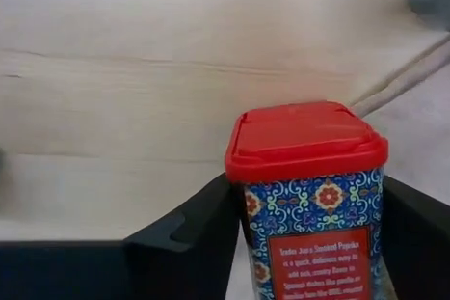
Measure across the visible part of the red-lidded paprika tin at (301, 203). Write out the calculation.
Actual size ≈ 3.7 cm
Edge pixels: (244, 207), (382, 199)
Apparent size = √((382 − 244)² + (207 − 199)²) = 138 px
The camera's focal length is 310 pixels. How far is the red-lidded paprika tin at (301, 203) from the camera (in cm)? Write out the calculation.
Distance from the camera = focal length × actual size ÷ apparent size = 310 × 3.7 ÷ 138 = 8.3 cm
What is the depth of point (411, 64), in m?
0.137
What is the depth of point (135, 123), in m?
0.139
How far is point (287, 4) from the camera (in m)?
0.128
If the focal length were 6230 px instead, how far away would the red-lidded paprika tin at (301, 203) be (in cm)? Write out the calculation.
Distance from the camera = focal length × actual size ÷ apparent size = 6230 × 3.7 ÷ 138 = 167.0 cm
